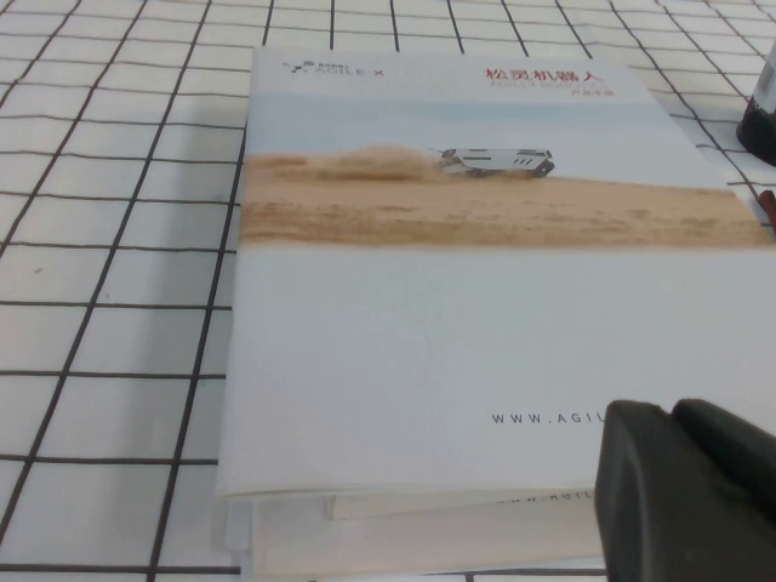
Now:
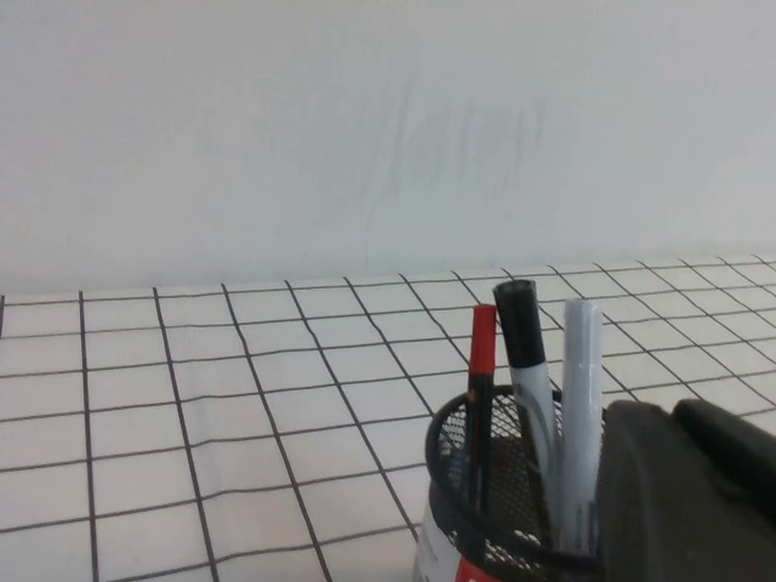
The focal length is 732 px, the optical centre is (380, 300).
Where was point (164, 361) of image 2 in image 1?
[555, 6]
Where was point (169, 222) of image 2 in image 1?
out of view
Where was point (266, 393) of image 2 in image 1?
[630, 29]
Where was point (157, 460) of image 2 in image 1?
[561, 48]
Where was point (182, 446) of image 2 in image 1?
[576, 45]
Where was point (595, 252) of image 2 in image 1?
out of view
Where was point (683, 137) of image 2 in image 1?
out of view
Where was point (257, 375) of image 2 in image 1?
[623, 20]
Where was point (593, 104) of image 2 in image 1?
out of view
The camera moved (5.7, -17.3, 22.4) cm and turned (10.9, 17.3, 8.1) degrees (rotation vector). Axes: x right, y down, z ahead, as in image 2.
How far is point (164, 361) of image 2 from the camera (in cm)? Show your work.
Same point in image 1: (555, 6)
Lens distortion: small
Corrected for the turn = (555, 6) rotated by (-10.9, -17.3, -8.1) degrees = (297, 157)
Shift in y = 157 - 361 = -204 px
Pixels from centre = 157 - 300 = -143 px
Depth = (focal length · move down - pixels from centre · move ahead) / shift = (732 · (-17.3) - (-143) · 22.4) / (-204) = (-12663.6 - (-3203.2)) / (-204) = -9460.4 / (-204) = 46.4 cm
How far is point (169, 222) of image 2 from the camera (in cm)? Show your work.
Same point in image 1: out of view, so can't triangulate
Depth by eye ≈ 53.4 cm
